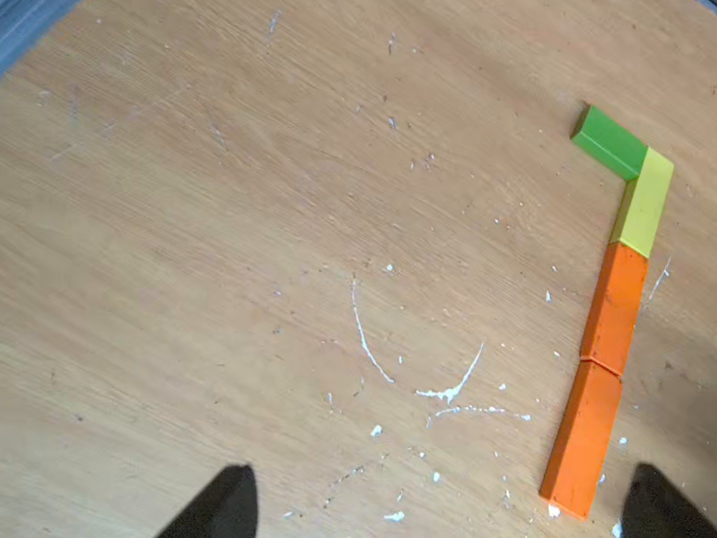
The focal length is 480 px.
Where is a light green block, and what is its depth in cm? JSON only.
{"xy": [600, 135], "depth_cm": 38.8}
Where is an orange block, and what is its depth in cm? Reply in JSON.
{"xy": [595, 396], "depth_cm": 32.7}
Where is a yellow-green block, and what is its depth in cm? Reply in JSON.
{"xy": [647, 188], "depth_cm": 39.2}
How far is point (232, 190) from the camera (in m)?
0.297
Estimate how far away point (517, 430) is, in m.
0.317
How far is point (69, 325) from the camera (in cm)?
25.2
